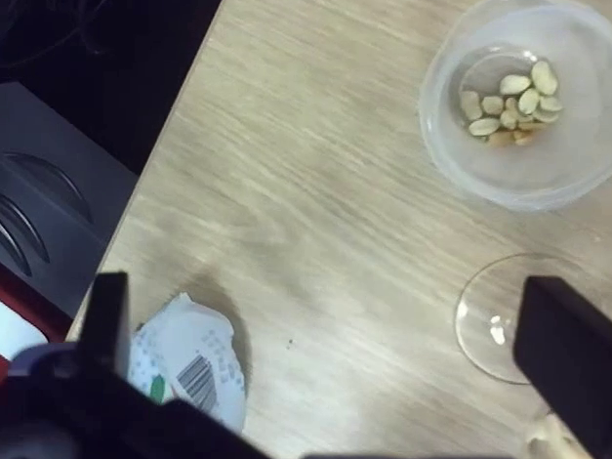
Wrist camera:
pixel (8, 216)-the sachet at (195, 356) closer to camera	The sachet at (195, 356).
pixel (104, 286)-pixel (411, 306) closer to camera	Pixel (104, 286).
camera depth of pixel (304, 171)	41.2 centimeters.
camera range to pixel (504, 270)	42.6 centimeters.
camera depth of pixel (152, 219)	42.2 centimeters.
pixel (519, 48) distance from lens	39.0 centimeters.
direct distance the sachet at (195, 356)–pixel (104, 286)	25.2 centimeters.
